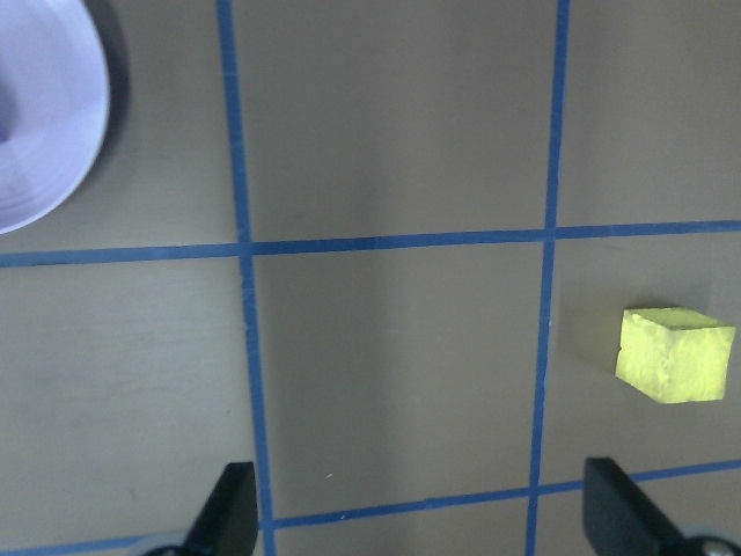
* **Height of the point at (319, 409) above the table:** 0.0 inches.
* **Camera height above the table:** 15.7 inches.
